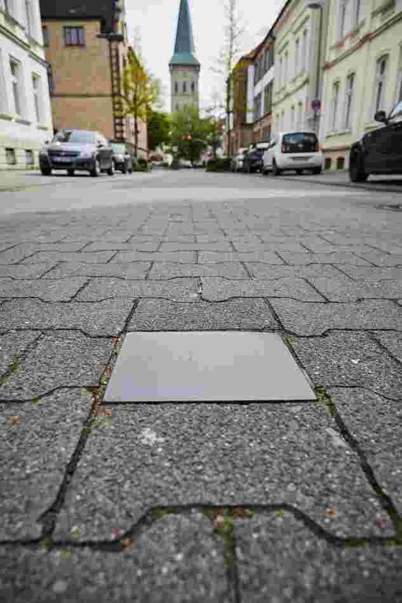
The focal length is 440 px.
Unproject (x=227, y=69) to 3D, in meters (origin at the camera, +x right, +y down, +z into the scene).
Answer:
(2.33, -20.74, 38.97)

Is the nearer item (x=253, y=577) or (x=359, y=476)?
(x=253, y=577)

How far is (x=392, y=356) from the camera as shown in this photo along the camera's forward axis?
1655mm

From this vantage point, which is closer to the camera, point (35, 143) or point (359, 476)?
point (359, 476)

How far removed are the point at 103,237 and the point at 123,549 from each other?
3658 mm

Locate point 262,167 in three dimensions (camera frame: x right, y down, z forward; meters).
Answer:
(3.37, -7.35, 23.88)

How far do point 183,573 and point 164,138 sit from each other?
8415cm

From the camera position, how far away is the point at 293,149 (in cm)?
1873

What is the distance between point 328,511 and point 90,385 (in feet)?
2.68

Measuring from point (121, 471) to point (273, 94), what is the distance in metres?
42.1

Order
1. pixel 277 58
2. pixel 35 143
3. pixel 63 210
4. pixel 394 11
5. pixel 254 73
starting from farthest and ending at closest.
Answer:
1. pixel 254 73
2. pixel 277 58
3. pixel 35 143
4. pixel 394 11
5. pixel 63 210

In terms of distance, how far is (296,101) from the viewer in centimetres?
2997

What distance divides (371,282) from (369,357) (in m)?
1.18

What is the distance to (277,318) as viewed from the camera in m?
2.04

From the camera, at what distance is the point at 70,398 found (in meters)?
1.33

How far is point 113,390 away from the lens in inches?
53.7

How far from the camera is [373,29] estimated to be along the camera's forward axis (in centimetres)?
1772

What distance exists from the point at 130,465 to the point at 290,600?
46 centimetres

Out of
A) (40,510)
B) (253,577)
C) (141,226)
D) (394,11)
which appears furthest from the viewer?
(394,11)

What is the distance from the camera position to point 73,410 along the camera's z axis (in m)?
1.26

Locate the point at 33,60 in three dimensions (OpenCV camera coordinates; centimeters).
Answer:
(-860, -1241, 2247)

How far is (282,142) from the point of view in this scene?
733 inches

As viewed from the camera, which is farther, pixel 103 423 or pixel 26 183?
pixel 26 183
